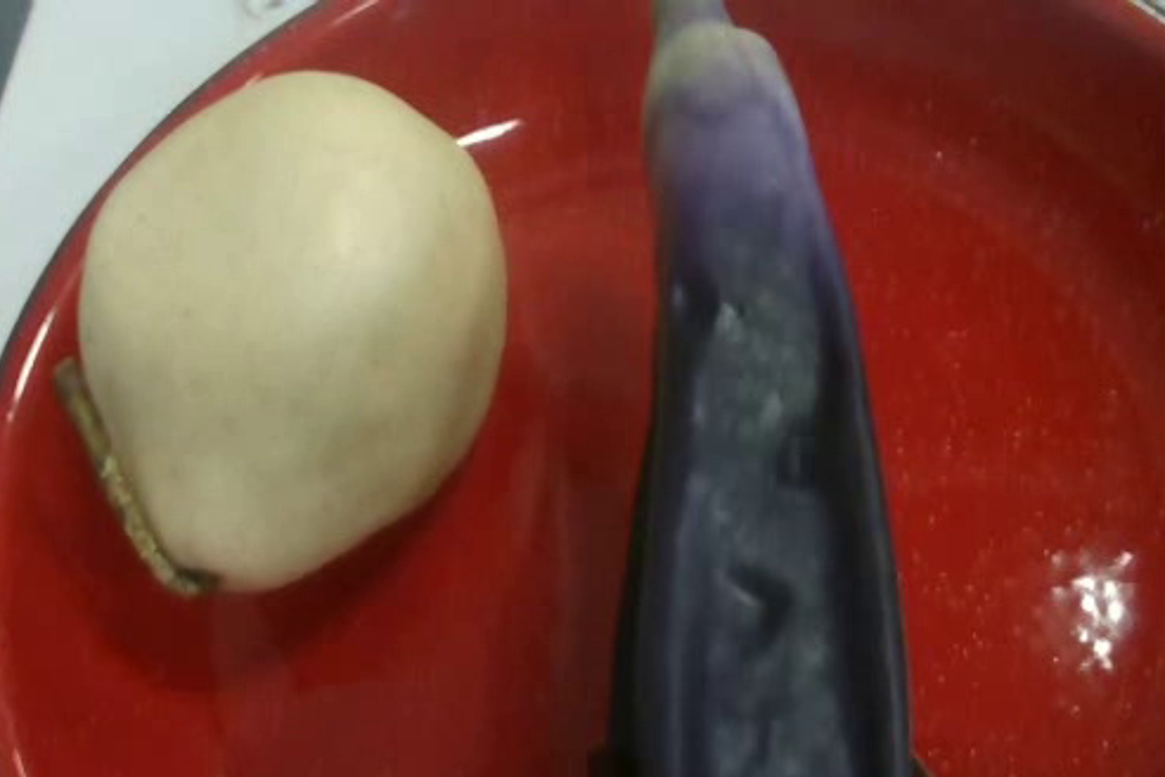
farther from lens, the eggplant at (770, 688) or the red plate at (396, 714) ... The red plate.
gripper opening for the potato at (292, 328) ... 8.1 centimeters.
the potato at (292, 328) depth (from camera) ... 22.5 centimeters.
